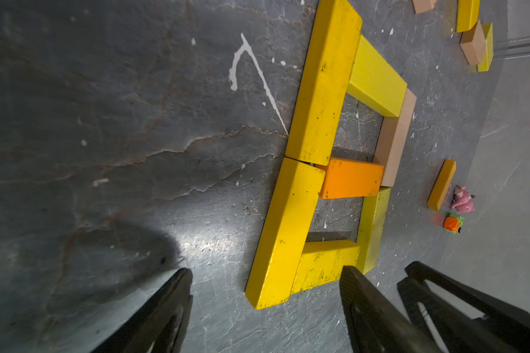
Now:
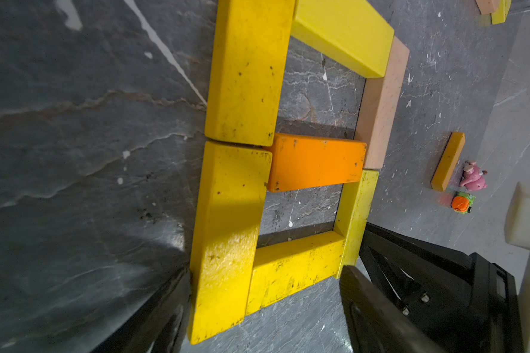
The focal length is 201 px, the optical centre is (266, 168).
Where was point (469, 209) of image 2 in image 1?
[459, 229]
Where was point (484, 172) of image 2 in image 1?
[472, 196]
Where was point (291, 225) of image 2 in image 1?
[325, 227]
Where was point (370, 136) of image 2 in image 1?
[386, 161]
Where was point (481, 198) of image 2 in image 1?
[470, 220]
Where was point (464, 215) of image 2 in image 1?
[454, 235]
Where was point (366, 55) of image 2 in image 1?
[388, 102]
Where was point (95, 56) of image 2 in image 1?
[239, 105]
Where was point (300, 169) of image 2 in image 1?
[341, 183]
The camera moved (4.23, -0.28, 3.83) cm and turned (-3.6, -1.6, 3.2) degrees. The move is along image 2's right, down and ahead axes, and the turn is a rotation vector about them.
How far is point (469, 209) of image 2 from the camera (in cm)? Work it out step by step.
Same point in image 1: (459, 229)
Lens distortion: small
Without the rotation = (459, 229) rotated by (3.6, 1.6, -3.2) degrees = (470, 206)
Disparity in y = 206 - 209 = -3 px, too small to triangulate
Estimated depth ≈ 44.2 cm
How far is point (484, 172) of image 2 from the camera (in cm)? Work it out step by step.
Same point in image 1: (472, 196)
Lens distortion: small
Without the rotation = (472, 196) rotated by (3.6, 1.6, -3.2) degrees = (484, 172)
Disparity in x = 484 - 484 = 0 px, too small to triangulate
Estimated depth ≈ 42.2 cm
